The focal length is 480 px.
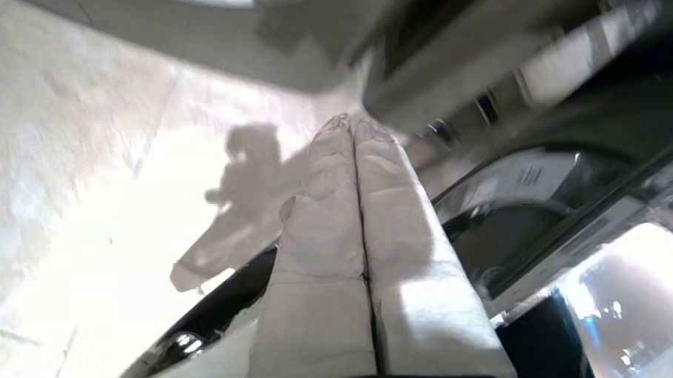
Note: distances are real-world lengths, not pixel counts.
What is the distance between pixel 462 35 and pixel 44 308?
83.9 cm

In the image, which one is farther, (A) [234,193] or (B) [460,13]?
(A) [234,193]

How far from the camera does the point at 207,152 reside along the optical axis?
0.91 m

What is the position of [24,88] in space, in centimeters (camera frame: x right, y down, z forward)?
(-58.3, -18.8, 85.3)

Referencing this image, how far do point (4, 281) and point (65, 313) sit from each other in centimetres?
12.4

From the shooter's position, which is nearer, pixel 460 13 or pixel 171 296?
pixel 460 13

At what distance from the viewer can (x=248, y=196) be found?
0.92 meters

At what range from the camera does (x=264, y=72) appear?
825 millimetres

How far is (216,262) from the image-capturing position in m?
0.91

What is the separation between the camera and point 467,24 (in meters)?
0.54

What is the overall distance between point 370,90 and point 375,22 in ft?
0.98

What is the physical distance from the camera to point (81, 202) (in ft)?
2.85

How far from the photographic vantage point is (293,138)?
0.94 m

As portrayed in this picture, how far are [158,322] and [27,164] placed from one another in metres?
0.38

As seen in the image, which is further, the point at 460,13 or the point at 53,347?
the point at 53,347

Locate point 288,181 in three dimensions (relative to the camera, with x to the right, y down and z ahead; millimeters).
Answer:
(-97, -16, 932)

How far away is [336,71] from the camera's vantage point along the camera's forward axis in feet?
2.57

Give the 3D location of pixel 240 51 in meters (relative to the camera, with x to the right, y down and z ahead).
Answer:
(-0.152, -0.215, 0.736)

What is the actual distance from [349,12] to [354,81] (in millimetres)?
406

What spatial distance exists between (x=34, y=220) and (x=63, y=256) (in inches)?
3.37

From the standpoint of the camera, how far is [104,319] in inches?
34.23
